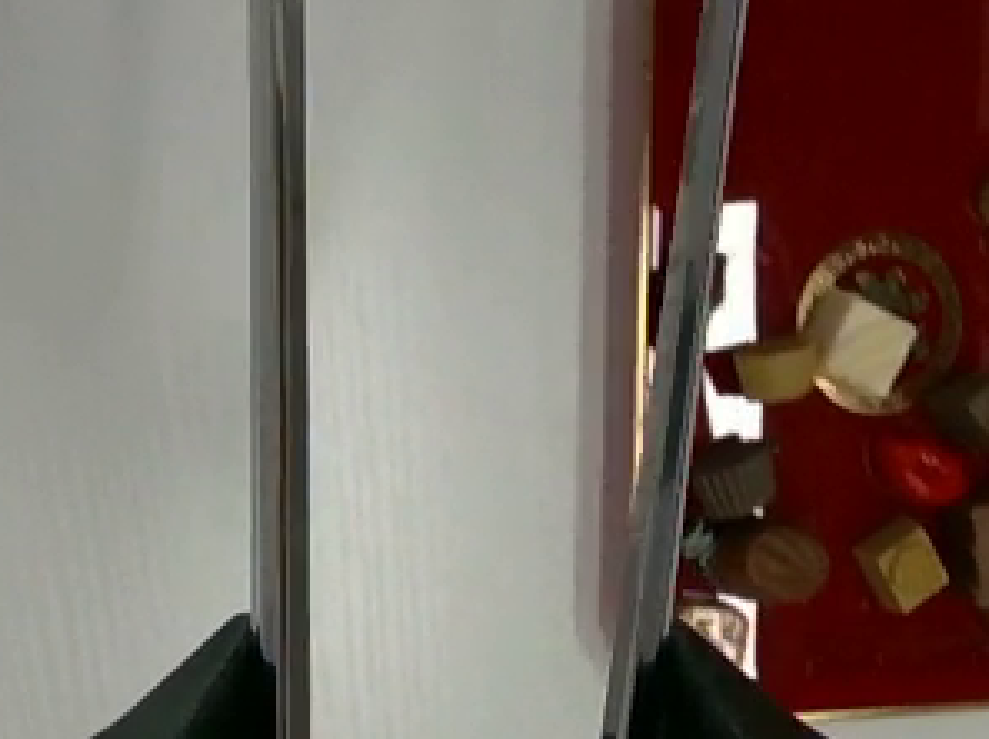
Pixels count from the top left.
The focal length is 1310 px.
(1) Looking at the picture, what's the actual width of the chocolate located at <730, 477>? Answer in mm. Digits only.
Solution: 24
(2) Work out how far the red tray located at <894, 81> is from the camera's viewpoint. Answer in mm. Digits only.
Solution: 389
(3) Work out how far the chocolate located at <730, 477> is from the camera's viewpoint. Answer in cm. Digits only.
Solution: 37.8
